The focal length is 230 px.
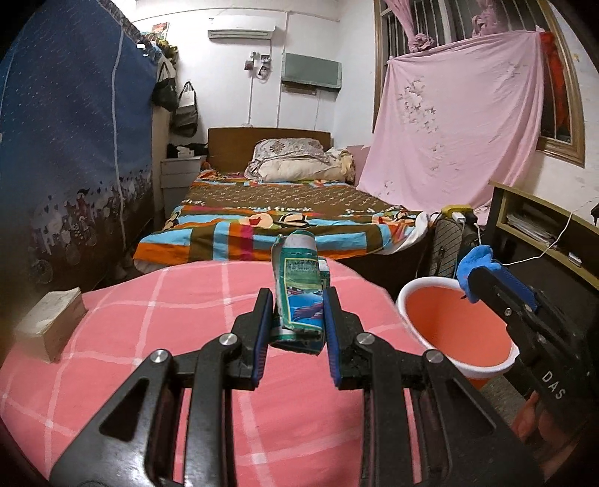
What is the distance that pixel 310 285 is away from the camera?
0.110m

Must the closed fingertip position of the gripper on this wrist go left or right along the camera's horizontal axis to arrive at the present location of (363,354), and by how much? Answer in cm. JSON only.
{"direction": "right", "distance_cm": 2.4}

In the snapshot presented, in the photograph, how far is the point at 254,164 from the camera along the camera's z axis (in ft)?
6.673

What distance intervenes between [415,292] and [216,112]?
8.213 ft

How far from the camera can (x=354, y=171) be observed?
2.100 meters

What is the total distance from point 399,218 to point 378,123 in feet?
3.424

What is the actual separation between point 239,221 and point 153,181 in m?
1.410

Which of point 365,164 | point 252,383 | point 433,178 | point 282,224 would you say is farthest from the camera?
point 365,164

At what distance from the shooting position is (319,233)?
0.748 meters

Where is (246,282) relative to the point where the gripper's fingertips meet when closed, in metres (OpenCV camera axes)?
(-0.067, 0.025, 0.175)

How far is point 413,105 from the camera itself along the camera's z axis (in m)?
1.239

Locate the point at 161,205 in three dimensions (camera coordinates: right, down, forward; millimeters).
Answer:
(-1231, -305, 1853)

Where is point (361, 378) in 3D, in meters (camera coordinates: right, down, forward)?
(0.022, 0.046, 0.064)

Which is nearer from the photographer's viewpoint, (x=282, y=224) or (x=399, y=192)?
(x=282, y=224)

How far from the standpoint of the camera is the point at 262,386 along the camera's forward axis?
164 millimetres

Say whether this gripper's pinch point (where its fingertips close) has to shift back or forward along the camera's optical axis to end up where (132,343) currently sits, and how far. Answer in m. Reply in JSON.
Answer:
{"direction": "forward", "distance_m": 0.048}

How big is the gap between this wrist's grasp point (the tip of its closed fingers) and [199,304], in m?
0.183

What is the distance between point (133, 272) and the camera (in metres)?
1.112

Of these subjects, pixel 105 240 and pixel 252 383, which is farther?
pixel 105 240

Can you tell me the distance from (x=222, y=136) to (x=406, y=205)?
6.180ft

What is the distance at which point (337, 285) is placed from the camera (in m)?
0.300

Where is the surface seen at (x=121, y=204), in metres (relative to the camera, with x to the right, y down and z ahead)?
(-0.938, -0.185, 0.974)

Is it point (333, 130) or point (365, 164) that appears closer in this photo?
point (365, 164)

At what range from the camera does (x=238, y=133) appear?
219.1 cm

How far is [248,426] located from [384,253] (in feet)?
2.460

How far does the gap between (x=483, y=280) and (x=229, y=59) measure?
2.812 meters

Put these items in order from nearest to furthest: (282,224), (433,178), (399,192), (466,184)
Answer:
1. (282,224)
2. (466,184)
3. (433,178)
4. (399,192)
